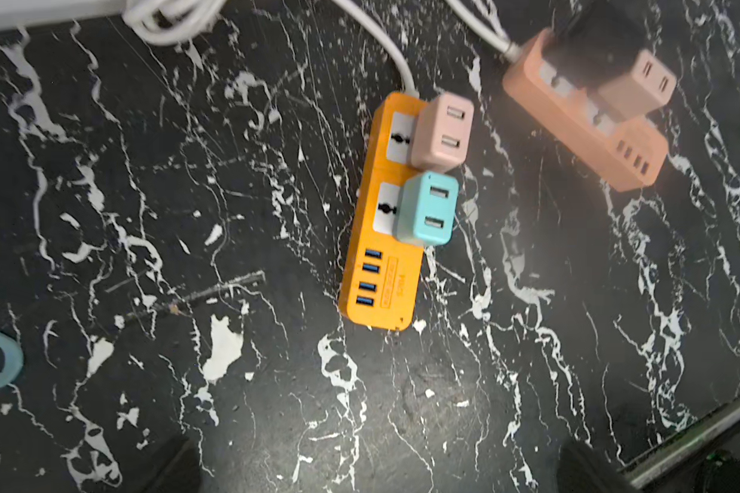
What distance is the smooth teal plug at 424,219 from the robot's fingertips, in inches?
6.4 inches
Ignoring left-right and up-down, how far ahead of the fingers along the gripper's pointing direction is the orange socket strip at 381,273, in inches?
6.9 inches
